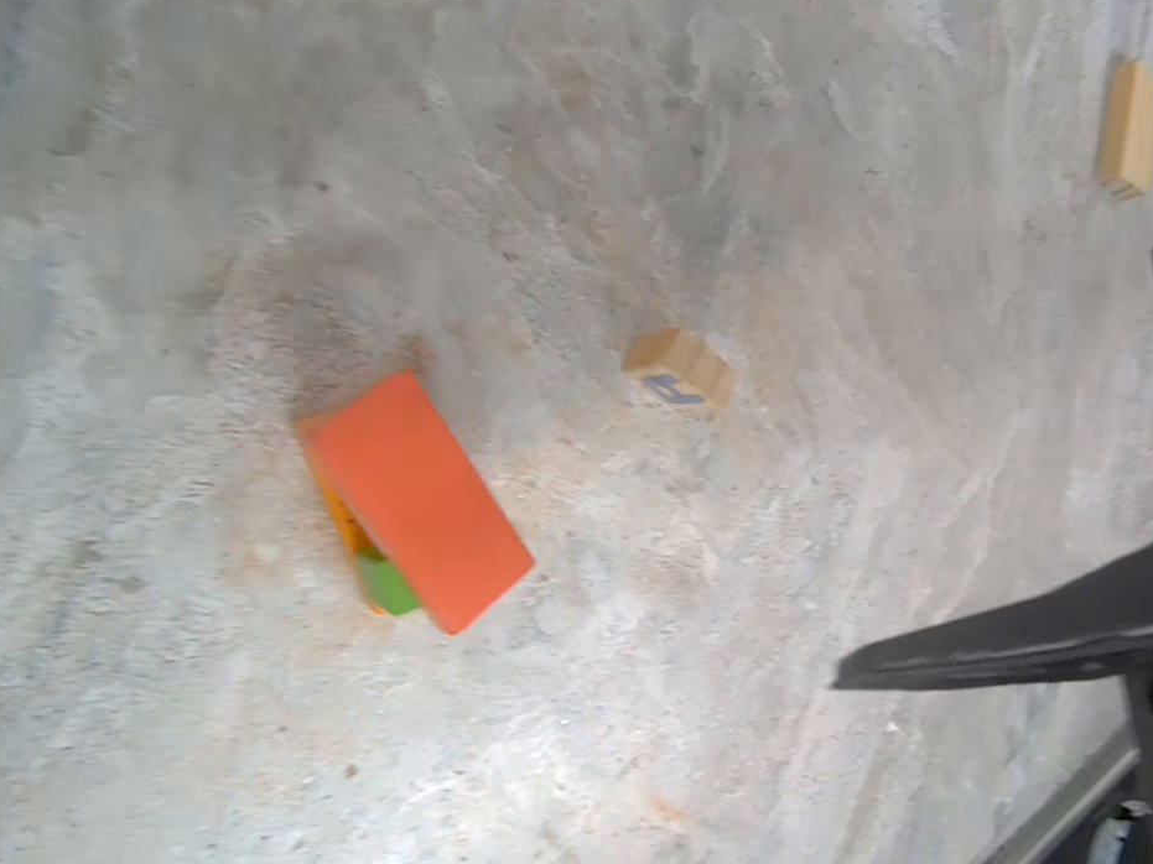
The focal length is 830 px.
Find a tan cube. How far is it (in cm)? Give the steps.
Position in the image: (674, 362)
Opposite edges: (639, 339), (727, 401)
Size in the image = √((727 − 639)² + (401 − 339)²) = 108 px
Real size ≈ 3.8 cm
Distance from the camera = focal length × real size ÷ size in the image = 830 × 3.8 ÷ 108 = 29.2 cm
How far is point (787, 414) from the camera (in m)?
0.353
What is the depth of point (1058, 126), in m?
0.442
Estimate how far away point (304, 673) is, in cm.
25.6
